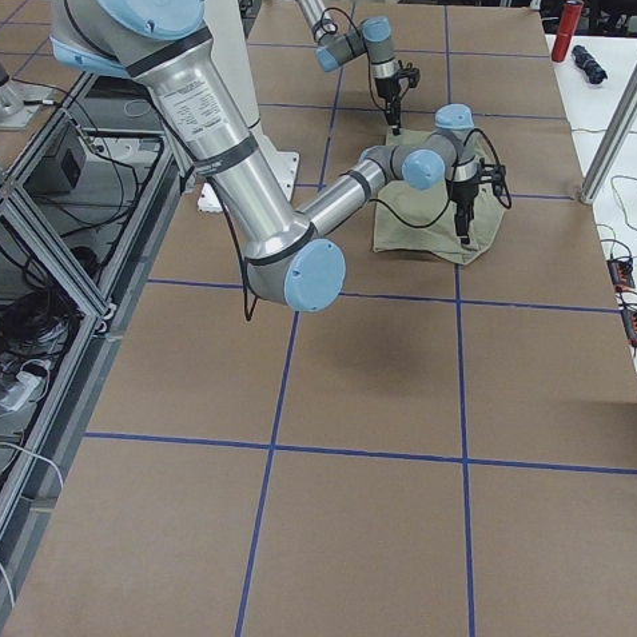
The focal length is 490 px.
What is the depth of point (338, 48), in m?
1.485
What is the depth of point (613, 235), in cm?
149.9
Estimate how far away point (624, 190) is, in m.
1.634
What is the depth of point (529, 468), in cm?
100.2
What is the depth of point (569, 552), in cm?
91.2
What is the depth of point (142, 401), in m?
1.084
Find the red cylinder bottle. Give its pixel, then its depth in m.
(570, 18), 1.952 m
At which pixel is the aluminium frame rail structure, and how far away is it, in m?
(40, 255), 1.754 m
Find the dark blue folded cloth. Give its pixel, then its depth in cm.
(589, 64), 202.6 cm
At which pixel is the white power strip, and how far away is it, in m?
(18, 394), 1.859 m
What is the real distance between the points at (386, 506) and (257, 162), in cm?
67.5
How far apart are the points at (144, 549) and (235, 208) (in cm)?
66.3
